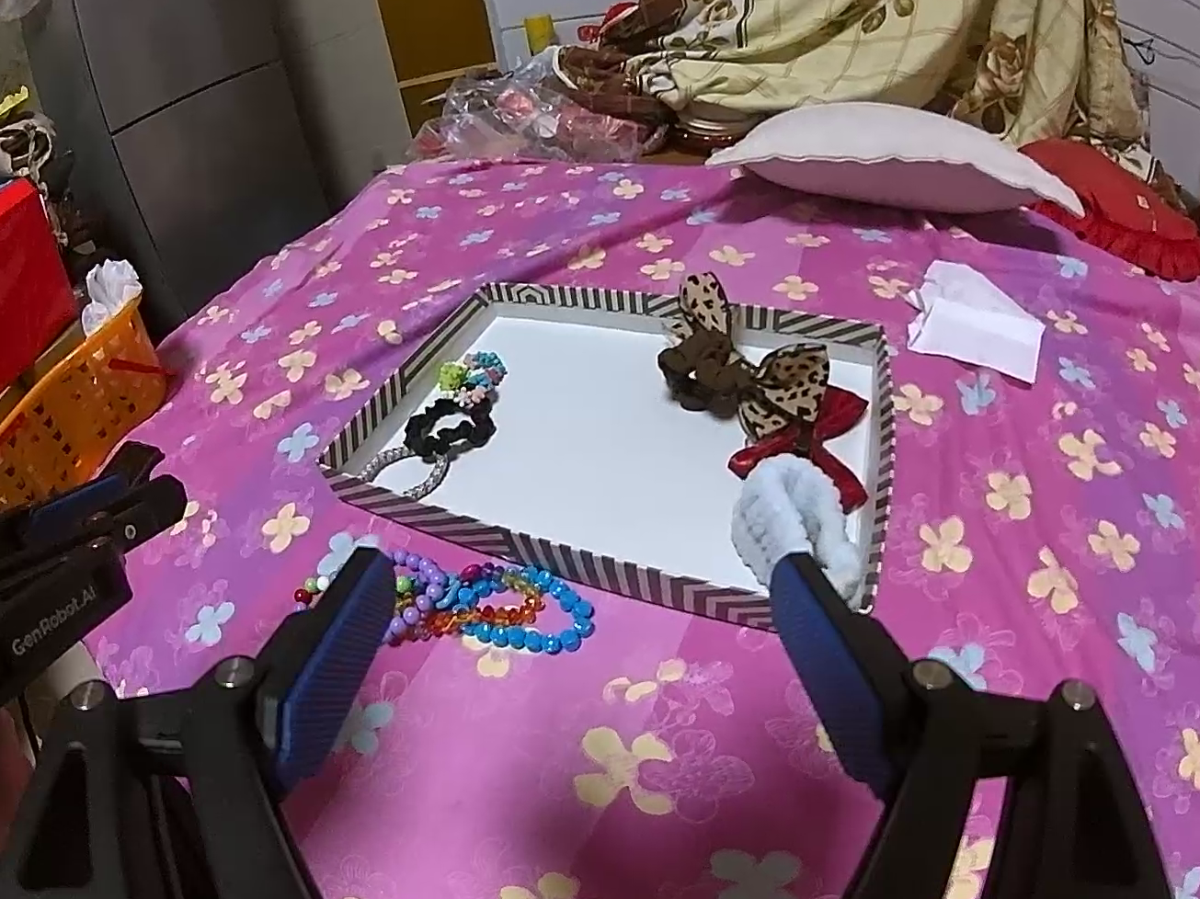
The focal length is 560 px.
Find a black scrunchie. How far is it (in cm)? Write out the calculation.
Location: (477, 429)
Opposite edges: (405, 440), (490, 413)
Size in pixels = √((490 - 405)² + (440 - 413)²) = 89 px
Physical size ≈ 6.2 cm
Depth = focal length × physical size / size in pixels = 560 × 6.2 / 89 = 39.0 cm
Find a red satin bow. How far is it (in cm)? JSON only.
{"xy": [845, 409], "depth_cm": 33.1}
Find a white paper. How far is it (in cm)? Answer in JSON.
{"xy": [968, 318], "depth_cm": 37.9}
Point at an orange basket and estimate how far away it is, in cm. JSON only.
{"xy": [105, 388], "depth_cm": 43.1}
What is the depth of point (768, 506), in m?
0.252
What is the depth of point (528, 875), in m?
0.175
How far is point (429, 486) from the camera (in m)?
0.352
